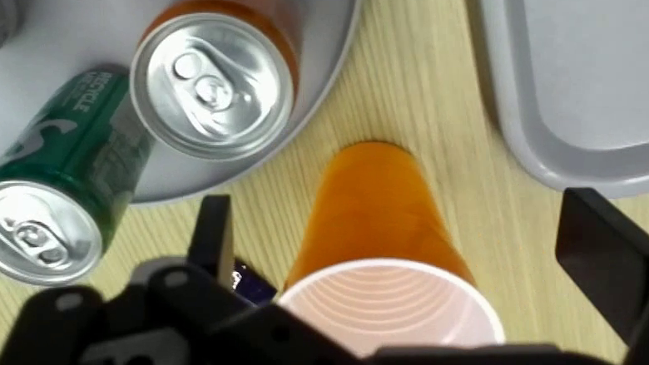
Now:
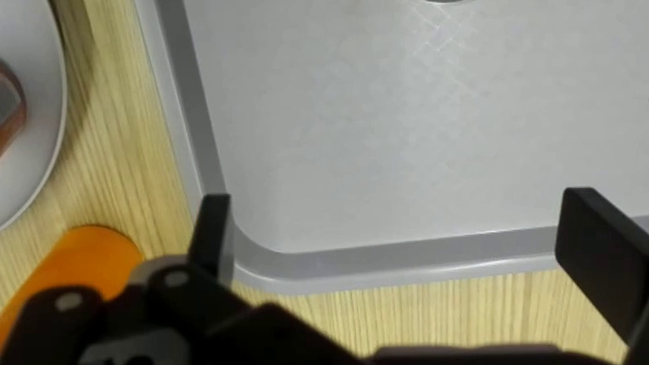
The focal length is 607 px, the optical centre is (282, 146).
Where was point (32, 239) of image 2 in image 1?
[298, 166]
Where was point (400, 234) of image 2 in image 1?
out of view
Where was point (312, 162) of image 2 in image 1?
[644, 32]
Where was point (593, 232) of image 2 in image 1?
on the gripper
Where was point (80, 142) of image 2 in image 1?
[360, 42]
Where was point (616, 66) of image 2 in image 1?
out of view
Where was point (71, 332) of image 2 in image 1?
on the gripper
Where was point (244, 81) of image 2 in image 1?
out of view
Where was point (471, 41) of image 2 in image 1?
out of view
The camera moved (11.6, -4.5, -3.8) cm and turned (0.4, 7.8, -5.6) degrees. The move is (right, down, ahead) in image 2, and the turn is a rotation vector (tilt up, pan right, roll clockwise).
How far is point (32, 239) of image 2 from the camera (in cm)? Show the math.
Same point in image 1: (298, 166)
Lens distortion: small
Corrected for the turn = (298, 166) rotated by (-0.4, -7.8, 5.6) degrees = (213, 168)
Disparity in x = 213 − 32 = 181 px
Pixels from centre = 213 − 282 = -69 px
Depth = (focal length × move right − pixels from centre × move ahead) / disparity = (607 × 11.6 − (-69) × (-3.8)) / 181 = (7041.2 − 262.2) / 181 = 6779 / 181 = 37.5 cm
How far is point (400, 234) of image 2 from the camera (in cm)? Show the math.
Same point in image 1: out of view, so can't triangulate
Depth ≈ 36.3 cm
